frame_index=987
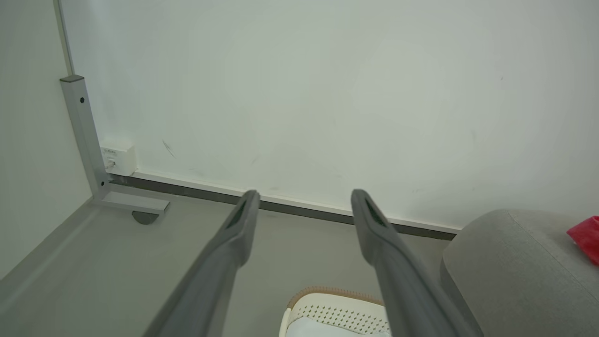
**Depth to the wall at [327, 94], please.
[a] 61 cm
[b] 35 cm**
a

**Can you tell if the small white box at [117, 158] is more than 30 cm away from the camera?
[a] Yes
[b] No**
a

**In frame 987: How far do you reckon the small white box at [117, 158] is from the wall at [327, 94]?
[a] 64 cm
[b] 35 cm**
a

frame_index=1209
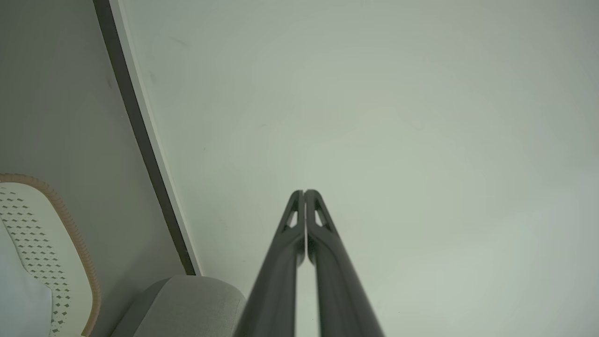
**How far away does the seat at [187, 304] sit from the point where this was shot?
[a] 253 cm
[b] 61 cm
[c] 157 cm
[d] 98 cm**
b

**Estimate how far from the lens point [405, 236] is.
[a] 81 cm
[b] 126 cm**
a

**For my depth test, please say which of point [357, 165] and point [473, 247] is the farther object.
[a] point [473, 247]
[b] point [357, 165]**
a

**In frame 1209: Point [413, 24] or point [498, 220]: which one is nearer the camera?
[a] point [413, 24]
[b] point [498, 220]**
a

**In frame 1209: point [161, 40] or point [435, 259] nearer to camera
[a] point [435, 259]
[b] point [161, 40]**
b

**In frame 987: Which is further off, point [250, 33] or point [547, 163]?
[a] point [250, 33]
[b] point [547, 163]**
b

